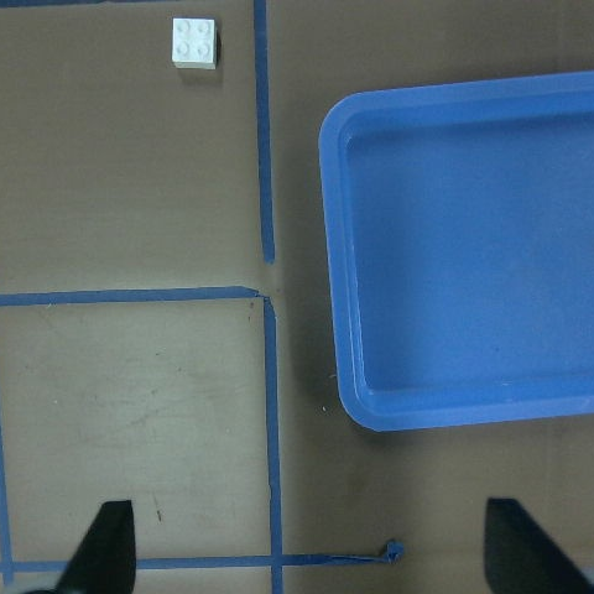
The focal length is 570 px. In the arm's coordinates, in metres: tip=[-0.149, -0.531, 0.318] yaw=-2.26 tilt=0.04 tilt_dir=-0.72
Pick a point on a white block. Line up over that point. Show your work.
White block: pixel (192, 40)
Going straight down, the gripper lands at: (285, 339)
Error right in the picture ~ -0.069 m
Error up in the picture ~ 0.240 m
Picture right, in the arm's axes = (cos(yaw), sin(yaw)) = (cos(-2.26), sin(-2.26)) = (-0.636, -0.772)
Picture up, in the arm's axes = (-sin(yaw), cos(yaw)) = (0.772, -0.636)
Move = error right * picture right + error up * picture up = -0.069 * (-0.636, -0.772) + 0.240 * (0.772, -0.636) = (0.229, -0.099) m
Goal = tip + move = (-0.149, -0.531) + (0.229, -0.099) = (0.080, -0.630) m
Length of the move = sqrt(0.229**2 + (-0.099)**2) = 0.249 m
Lined up already (within 0.02 m)? 0.249 >= 0.02, so no
